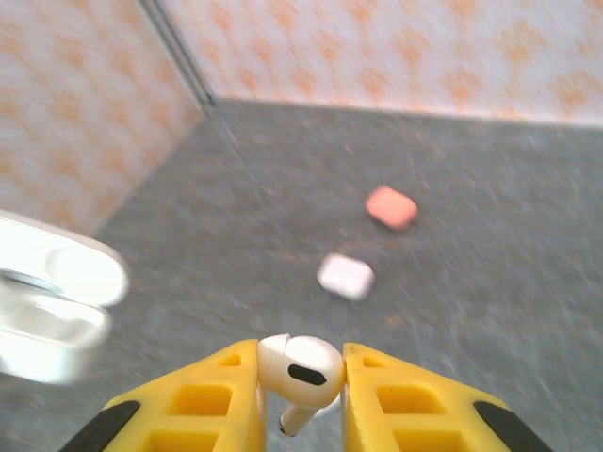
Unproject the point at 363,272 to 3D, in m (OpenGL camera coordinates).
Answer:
(0.065, -0.056, -0.417)

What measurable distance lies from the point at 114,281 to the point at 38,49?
662 millimetres

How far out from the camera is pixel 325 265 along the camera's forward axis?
440 millimetres

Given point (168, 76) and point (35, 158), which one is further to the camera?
point (168, 76)

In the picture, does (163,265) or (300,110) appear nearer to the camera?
(163,265)

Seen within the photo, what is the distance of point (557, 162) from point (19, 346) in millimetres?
539

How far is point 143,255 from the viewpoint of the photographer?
57.6cm

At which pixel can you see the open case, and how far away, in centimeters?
(47, 311), 13.3 centimeters

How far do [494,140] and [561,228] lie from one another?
16.2cm

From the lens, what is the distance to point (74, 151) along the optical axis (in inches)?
26.64

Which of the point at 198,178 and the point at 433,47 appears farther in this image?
the point at 198,178

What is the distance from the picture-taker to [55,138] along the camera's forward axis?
64.6 centimetres

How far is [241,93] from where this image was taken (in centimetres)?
81.8

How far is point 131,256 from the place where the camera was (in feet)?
1.911

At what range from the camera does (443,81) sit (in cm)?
55.6

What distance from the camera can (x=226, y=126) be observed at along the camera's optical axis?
0.740m

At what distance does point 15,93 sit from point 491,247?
28.91 inches

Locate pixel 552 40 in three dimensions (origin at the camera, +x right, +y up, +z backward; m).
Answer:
(0.302, 0.223, -0.445)
